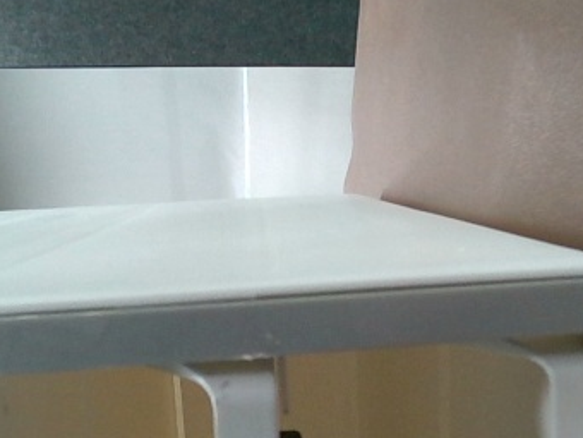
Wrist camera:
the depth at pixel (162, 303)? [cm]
Roughly 11.4 centimeters.
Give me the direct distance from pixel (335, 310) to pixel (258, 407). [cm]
Roughly 2.4 centimeters.
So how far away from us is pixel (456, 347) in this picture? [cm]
Roughly 17.5 centimeters.
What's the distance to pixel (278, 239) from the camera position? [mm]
Roughly 190 millimeters.
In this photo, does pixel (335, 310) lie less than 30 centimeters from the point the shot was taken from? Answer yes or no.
Yes.
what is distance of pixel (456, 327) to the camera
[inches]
Roughly 4.6 inches.
